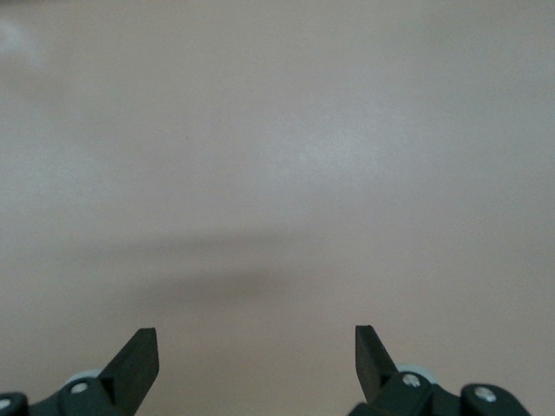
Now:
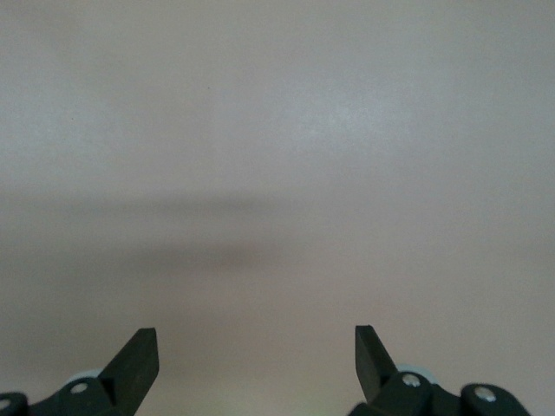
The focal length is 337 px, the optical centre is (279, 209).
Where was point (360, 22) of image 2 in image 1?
[321, 70]
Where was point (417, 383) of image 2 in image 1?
on the gripper
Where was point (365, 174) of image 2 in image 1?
[338, 206]
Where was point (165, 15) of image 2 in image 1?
[145, 76]
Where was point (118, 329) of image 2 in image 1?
hidden
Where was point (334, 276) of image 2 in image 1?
[318, 306]
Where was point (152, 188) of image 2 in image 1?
[138, 233]
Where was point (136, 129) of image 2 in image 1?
[122, 179]
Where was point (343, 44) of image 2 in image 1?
[307, 90]
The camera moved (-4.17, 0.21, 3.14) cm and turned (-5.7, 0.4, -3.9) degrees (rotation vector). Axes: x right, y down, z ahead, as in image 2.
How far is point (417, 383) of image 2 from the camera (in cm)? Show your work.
In image 1: it moves with the camera, so can't triangulate
Estimated depth ~ 10.2 cm
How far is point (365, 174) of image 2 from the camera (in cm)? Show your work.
In image 1: (338, 206)
Lens distortion: small
With the camera's turn undone = (338, 206) rotated by (5.7, -0.4, 3.9) degrees = (337, 176)
Parallax in x = 337 - 365 = -28 px
Pixels from centre = 337 - 279 = 58 px
Depth = (focal length * move right - pixels from centre * move ahead) / parallax = (337 * (-4.17) - 58 * 3.14) / (-28) = (-1405.29 - 182.12) / (-28) = -1587.41 / (-28) = 56.7 cm
